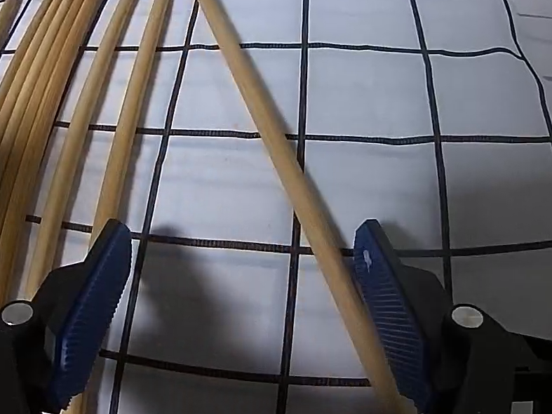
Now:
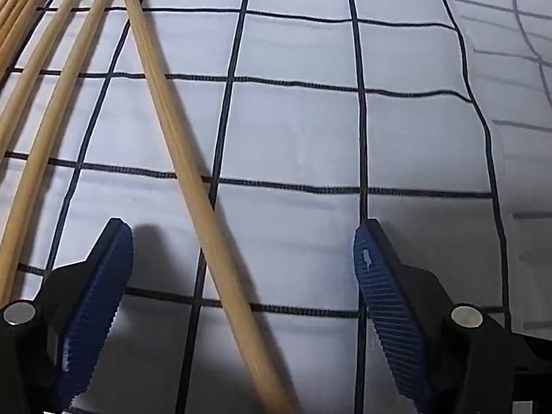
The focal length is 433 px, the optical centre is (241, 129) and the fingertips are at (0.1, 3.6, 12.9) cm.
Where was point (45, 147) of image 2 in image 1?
[132, 117]
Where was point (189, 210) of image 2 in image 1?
[275, 168]
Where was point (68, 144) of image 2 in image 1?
[153, 113]
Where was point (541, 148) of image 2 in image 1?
out of view
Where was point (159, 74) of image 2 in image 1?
[233, 44]
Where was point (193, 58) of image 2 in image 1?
[265, 28]
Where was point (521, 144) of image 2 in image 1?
out of view
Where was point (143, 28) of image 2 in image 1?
[211, 3]
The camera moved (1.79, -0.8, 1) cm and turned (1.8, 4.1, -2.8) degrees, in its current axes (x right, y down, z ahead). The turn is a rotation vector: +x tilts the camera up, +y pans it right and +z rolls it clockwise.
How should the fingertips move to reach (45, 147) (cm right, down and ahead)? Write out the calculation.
Match in image 1: (132, 117)
Lens distortion: too large to triangulate
Depth by eye: about 14.0 cm
Right of the camera: about -6.8 cm
Down from the camera: about 0.6 cm
From the fingertips = (right, down, depth) - fingertips = (-6.8, 0.6, 14.0) - (0.1, 3.6, 12.9) = (-6.9, -3.0, 1.1) cm
Between the fingers? no
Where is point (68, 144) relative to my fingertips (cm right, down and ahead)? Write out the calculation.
Match in image 1: (153, 113)
Lens distortion: too large to triangulate
Depth by eye: about 14.4 cm
Right of the camera: about -6.1 cm
Down from the camera: about 0.5 cm
From the fingertips = (right, down, depth) - fingertips = (-6.1, 0.5, 14.4) - (0.1, 3.6, 12.9) = (-6.2, -3.1, 1.5) cm
Between the fingers? no
